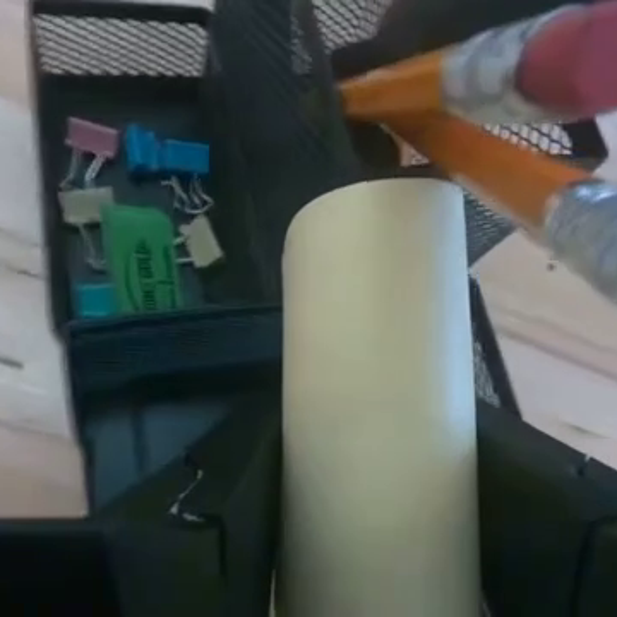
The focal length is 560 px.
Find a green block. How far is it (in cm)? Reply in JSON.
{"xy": [137, 228], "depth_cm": 16.6}
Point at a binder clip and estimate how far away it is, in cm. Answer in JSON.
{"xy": [81, 199], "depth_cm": 17.3}
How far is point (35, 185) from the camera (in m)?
0.179
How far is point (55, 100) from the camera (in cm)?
18.3
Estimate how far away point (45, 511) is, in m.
0.149
